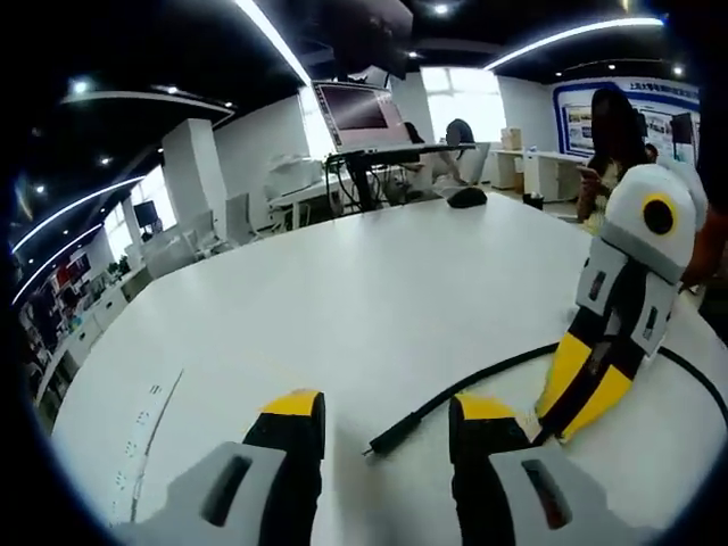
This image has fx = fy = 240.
> the depth at pixel (212, 339)? (Unit: feet) Number only.
0.7
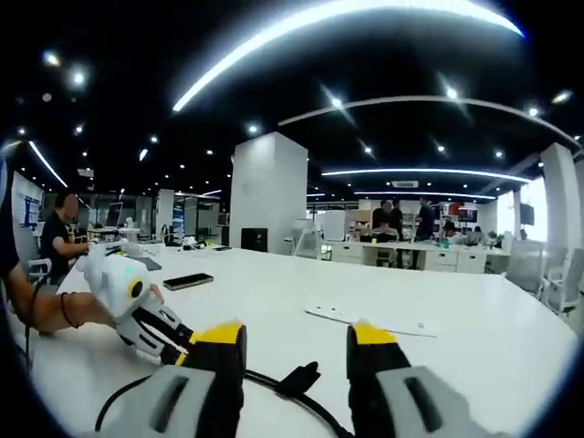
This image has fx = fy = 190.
> the depth at pixel (173, 121)? (Unit: feet) Number only.
8.0
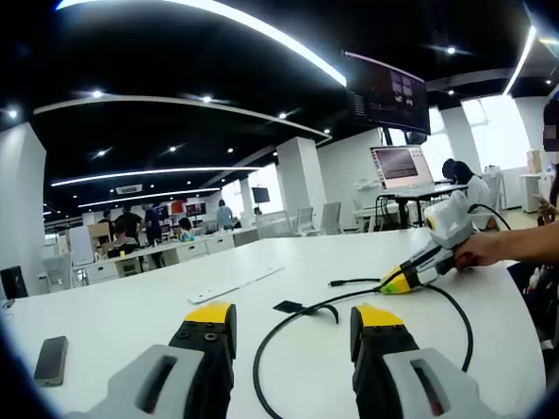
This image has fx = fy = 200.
> the depth at pixel (271, 316)? (Unit: feet) Number only.
1.0
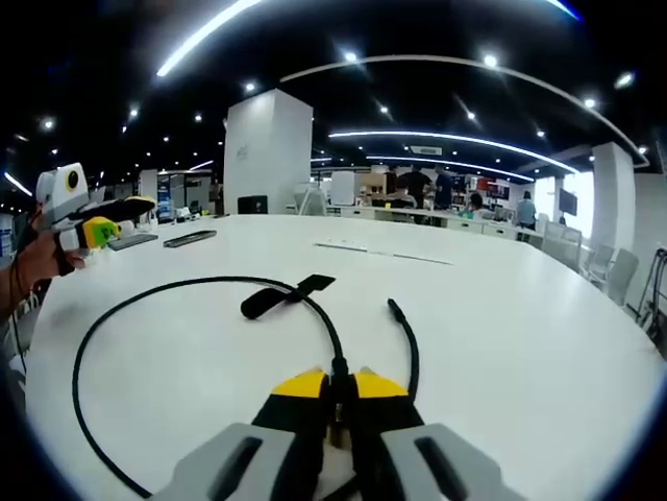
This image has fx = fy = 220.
> the depth at pixel (225, 144)? (Unit: feet) Number only.
9.2
